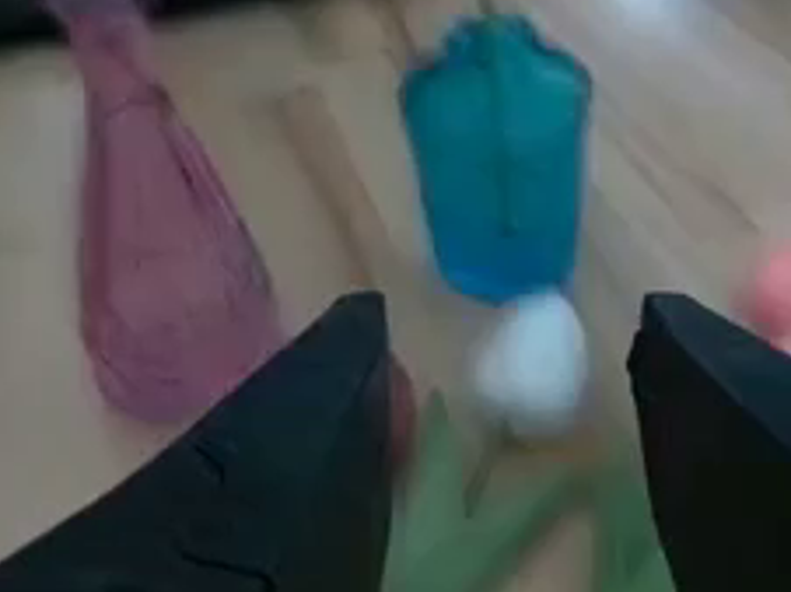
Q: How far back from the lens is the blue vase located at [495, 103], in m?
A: 0.385
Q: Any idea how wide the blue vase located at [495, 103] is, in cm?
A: 5.9
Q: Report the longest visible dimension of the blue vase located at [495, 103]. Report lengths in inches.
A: 4.1
